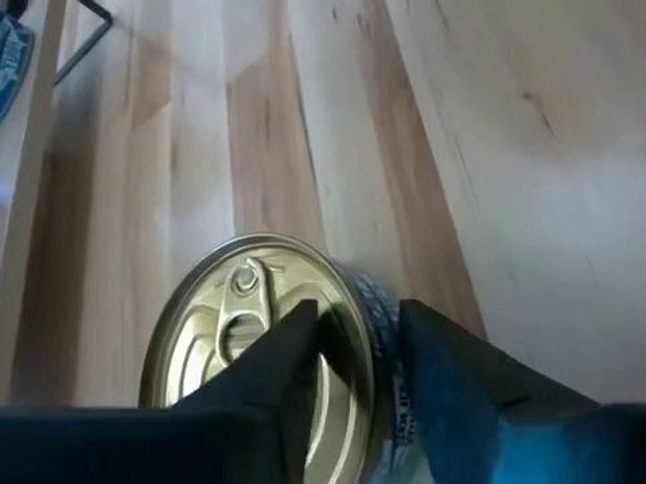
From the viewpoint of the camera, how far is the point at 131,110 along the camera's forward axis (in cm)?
27.4

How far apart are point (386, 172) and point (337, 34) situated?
7.2cm

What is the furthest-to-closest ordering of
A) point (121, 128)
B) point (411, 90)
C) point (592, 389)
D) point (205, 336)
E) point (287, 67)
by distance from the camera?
1. point (121, 128)
2. point (287, 67)
3. point (411, 90)
4. point (205, 336)
5. point (592, 389)

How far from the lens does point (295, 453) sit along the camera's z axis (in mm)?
70

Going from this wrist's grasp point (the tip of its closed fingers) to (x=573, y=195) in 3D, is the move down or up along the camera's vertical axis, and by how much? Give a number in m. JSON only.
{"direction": "up", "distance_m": 0.032}

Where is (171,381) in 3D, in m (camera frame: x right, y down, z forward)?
(-0.046, 0.042, 0.130)

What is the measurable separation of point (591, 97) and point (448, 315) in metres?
0.069

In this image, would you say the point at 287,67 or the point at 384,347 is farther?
the point at 287,67

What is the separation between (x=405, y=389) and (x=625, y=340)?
0.051 meters

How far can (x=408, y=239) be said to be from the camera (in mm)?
135

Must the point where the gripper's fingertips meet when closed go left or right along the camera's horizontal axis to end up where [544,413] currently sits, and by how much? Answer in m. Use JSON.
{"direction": "right", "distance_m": 0.018}

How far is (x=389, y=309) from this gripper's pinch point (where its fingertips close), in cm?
1.3

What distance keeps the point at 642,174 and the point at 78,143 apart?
12.93 inches

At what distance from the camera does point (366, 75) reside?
164 mm

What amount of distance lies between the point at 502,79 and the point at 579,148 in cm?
3.3

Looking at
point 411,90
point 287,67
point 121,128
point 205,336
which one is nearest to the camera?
point 205,336

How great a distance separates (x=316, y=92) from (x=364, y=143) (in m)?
0.038

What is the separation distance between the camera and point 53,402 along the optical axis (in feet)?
0.760

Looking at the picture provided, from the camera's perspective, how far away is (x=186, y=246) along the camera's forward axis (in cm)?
20.0

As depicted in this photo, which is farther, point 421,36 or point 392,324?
point 421,36

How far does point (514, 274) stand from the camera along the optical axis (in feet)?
0.374

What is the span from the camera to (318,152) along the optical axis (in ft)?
0.549

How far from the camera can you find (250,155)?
19.1cm

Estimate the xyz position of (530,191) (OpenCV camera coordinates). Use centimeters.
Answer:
(5.6, -1.4, 11.7)

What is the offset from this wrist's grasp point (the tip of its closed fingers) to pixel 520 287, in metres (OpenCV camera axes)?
(0.040, -0.009, 0.003)

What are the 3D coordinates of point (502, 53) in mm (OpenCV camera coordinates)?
(55, -58, 133)
